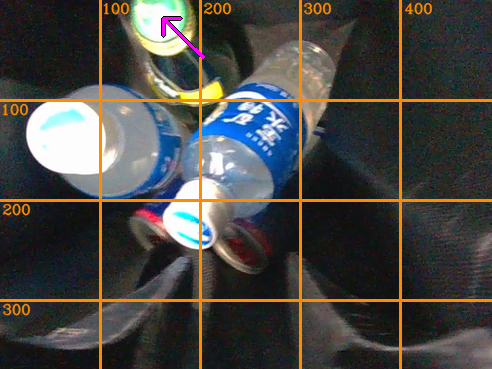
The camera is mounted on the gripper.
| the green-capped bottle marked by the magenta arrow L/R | left |
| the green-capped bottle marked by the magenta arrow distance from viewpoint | 15.8 cm |
